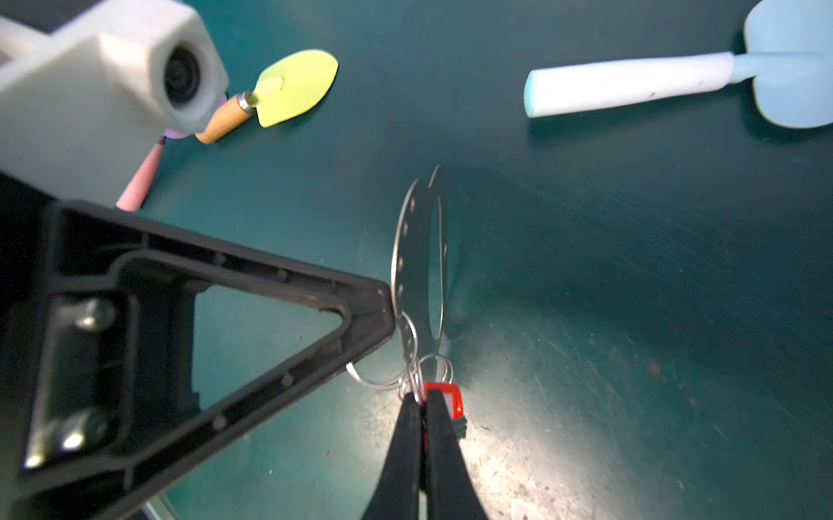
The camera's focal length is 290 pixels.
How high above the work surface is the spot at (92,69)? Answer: Its height is 17.7cm.
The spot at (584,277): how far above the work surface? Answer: It's 0.0cm up.
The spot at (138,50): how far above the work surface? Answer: It's 17.2cm up.
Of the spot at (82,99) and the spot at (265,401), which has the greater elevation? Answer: The spot at (82,99) is higher.
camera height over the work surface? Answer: It's 20.3cm up.
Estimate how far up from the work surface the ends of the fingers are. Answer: The drop is 11.0cm.
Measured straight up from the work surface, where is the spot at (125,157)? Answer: Its height is 16.3cm.
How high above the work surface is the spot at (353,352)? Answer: Its height is 13.1cm.
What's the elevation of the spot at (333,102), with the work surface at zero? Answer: It's 0.0cm up.
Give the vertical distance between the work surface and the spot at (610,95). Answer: Its height is 2.0cm.
